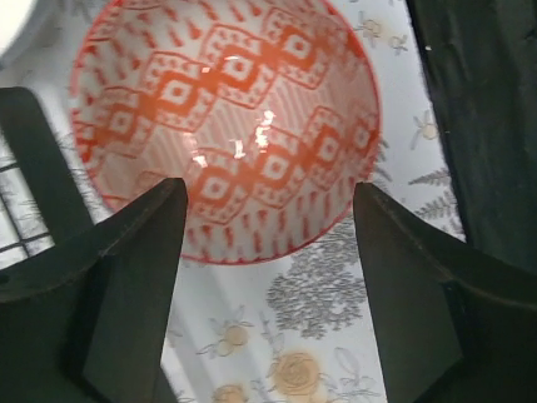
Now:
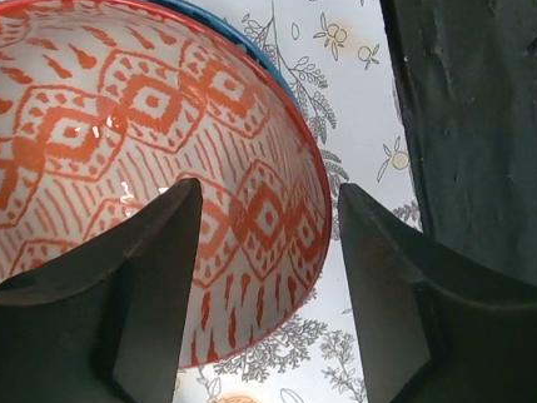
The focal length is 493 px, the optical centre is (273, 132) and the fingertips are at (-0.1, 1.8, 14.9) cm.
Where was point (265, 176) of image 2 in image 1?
[325, 117]
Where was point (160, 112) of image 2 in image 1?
[244, 75]
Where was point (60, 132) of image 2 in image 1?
[170, 91]
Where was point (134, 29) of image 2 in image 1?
[233, 3]
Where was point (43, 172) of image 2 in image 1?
[155, 122]
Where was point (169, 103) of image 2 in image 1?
[251, 67]
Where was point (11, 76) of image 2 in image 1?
[145, 39]
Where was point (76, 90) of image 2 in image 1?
[185, 57]
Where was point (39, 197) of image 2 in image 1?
[152, 140]
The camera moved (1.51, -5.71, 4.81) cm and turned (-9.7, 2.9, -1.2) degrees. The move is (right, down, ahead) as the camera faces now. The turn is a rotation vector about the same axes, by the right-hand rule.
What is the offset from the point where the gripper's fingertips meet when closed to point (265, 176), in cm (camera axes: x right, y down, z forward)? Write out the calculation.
Same point in image 1: (325, 117)
Lens distortion: small
With the camera's turn undone = (325, 117) rotated by (9.7, -2.9, 1.2) degrees = (302, 33)
Shift in y = 33 - 176 = -143 px
Pixels from centre = 33 - 132 = -99 px
Depth = (focal length * move down - pixels from centre * move ahead) / shift = (493 * (-5.71) - (-99) * 4.81) / (-143) = (-2815.03 - (-476.19)) / (-143) = -2338.84 / (-143) = 16.4 cm
Right of the camera = (x - centre x) * depth / focal length = (265 - 273) * 16.4 / 493 = -0.3 cm
Down from the camera = (y - centre y) * depth / focal length = (176 - 132) * 16.4 / 493 = 1.5 cm
Offset = (right, down, depth) - fingertips = (-0.3, 1.5, 16.4) - (-0.1, 1.8, 14.9) = (-0.2, -0.3, 1.5) cm
Would the fingertips close on that exact spot? maybe
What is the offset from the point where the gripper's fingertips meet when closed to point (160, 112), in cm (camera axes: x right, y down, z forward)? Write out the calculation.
Same point in image 1: (244, 75)
Lens distortion: small
With the camera's turn undone = (244, 75) rotated by (9.7, -2.9, 1.2) degrees = (219, -13)
Shift in y = -13 - 112 = -125 px
Pixels from centre = -13 - 132 = -145 px
Depth = (focal length * move down - pixels from centre * move ahead) / shift = (493 * (-5.71) - (-145) * 4.81) / (-125) = (-2815.03 - (-697.45)) / (-125) = -2117.58 / (-125) = 16.9 cm
Right of the camera = (x - centre x) * depth / focal length = (160 - 273) * 16.9 / 493 = -3.9 cm
Down from the camera = (y - centre y) * depth / focal length = (112 - 132) * 16.9 / 493 = -0.7 cm
Offset = (right, down, depth) - fingertips = (-3.9, -0.7, 16.9) - (-0.1, 1.8, 14.9) = (-3.8, -2.5, 2.0) cm
Would the fingertips close on that exact spot? no
